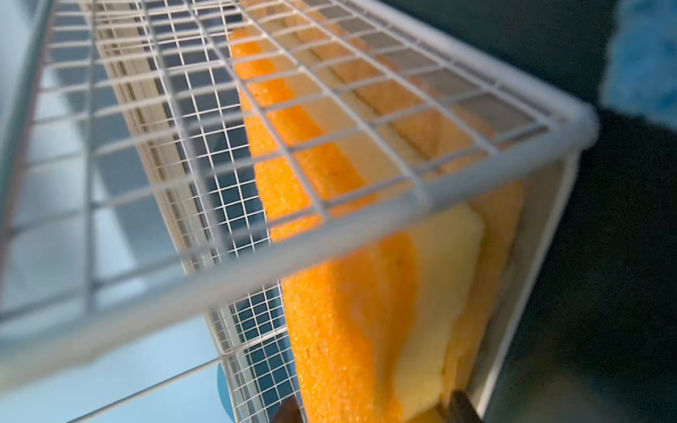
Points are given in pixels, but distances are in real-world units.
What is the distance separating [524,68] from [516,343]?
0.062 m

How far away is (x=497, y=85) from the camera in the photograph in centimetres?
6.5

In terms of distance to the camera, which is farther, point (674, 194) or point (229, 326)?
point (229, 326)

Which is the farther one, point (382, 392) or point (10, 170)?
point (382, 392)

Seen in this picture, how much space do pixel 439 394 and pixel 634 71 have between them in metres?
0.081

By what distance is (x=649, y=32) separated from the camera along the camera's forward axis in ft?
0.152

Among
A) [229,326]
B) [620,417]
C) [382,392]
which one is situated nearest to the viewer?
[620,417]

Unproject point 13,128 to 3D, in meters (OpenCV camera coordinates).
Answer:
(-0.053, -0.013, 0.067)

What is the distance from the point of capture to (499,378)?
10.5 cm

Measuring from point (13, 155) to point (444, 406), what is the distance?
0.338ft

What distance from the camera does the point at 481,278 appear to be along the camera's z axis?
0.073m

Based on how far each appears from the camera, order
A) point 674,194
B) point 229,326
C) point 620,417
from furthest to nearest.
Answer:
point 229,326 → point 620,417 → point 674,194

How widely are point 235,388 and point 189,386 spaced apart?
97 millimetres

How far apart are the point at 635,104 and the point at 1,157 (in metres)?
0.093

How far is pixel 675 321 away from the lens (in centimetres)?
5.6

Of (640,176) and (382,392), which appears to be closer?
(640,176)

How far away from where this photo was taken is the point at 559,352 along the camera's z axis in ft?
0.264

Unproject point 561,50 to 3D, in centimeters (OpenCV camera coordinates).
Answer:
(3.7, -2.5, 5.9)

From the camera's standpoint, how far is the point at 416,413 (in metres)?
0.102

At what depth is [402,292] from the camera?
70 millimetres

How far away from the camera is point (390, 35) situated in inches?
3.43

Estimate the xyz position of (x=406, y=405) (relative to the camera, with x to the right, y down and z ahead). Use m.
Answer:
(0.018, 0.045, 0.097)

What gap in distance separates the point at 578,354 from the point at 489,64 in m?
0.057
